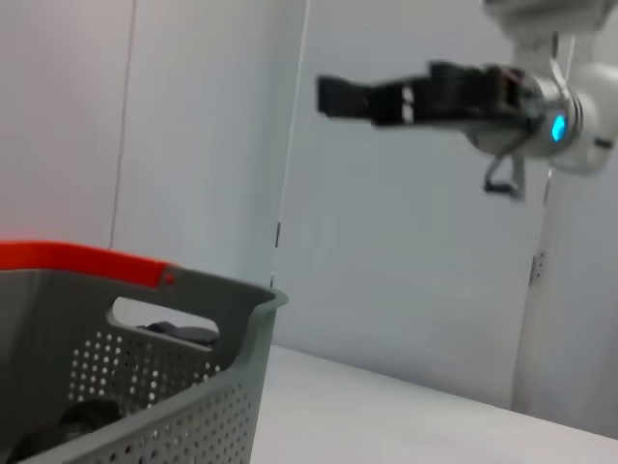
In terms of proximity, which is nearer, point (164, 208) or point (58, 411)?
point (58, 411)

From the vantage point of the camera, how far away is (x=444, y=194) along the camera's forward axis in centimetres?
84.4

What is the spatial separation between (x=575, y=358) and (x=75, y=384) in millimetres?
633

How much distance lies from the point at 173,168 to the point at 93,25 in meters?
0.182

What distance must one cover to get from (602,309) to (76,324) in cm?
65.0

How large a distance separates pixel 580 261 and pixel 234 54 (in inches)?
20.83

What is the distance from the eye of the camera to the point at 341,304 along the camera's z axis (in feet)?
2.989

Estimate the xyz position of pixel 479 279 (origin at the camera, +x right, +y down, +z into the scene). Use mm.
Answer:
(250, 62, 835)

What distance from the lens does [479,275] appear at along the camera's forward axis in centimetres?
83.5

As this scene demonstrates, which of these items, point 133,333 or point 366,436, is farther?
point 366,436

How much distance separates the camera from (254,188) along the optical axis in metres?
0.852

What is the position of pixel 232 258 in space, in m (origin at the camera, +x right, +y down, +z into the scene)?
(-0.099, 0.032, 0.825)

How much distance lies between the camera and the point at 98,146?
568 millimetres

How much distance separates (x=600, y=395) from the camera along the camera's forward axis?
794 mm

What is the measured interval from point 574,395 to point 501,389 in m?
0.093

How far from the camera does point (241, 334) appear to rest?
0.457 metres

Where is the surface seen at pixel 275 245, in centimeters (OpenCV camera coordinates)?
(-4.3, 1.5, 93.7)

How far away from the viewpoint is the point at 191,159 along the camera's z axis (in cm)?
70.6

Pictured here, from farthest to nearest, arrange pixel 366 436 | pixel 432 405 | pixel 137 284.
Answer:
pixel 432 405 > pixel 366 436 > pixel 137 284

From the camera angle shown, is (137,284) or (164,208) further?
(164,208)

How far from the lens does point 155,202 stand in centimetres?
65.8

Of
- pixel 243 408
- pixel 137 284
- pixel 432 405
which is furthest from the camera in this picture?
pixel 432 405

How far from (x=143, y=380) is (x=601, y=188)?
0.619 meters
